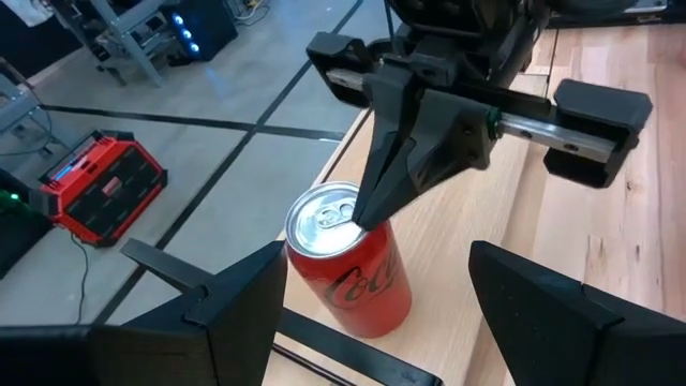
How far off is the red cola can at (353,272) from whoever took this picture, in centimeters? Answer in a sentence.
The red cola can at (353,272) is at a depth of 19.5 centimeters.

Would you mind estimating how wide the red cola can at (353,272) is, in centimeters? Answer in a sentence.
The width of the red cola can at (353,272) is 6.1 centimeters.

